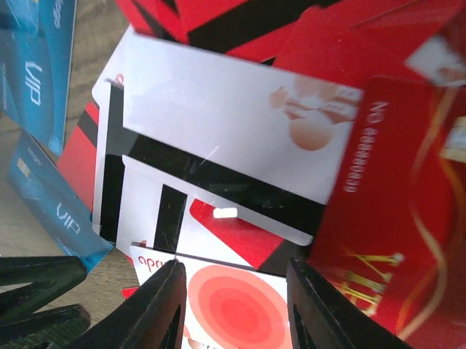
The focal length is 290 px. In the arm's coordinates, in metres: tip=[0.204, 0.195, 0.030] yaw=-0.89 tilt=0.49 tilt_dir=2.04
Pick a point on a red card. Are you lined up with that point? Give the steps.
Red card: at (390, 236)
Going straight down, the gripper lands at: (257, 249)
Error right in the image ≈ 0.043 m
Error up in the image ≈ 0.018 m
Image right, in the arm's axes = (cos(yaw), sin(yaw)) = (cos(-0.89), sin(-0.89)) = (0.629, -0.777)
Image up, in the arm's axes = (-sin(yaw), cos(yaw)) = (0.777, 0.629)
Move = error right * image right + error up * image up = 0.043 * (0.629, -0.777) + 0.018 * (0.777, 0.629) = (0.041, -0.022) m
Target = tip + move = (0.204, 0.195) + (0.041, -0.022) = (0.245, 0.173) m
Length of the move = sqrt(0.041^2 + (-0.022)^2) = 0.047 m
Lined up (within 0.02 m)? 0.047 >= 0.02, so no
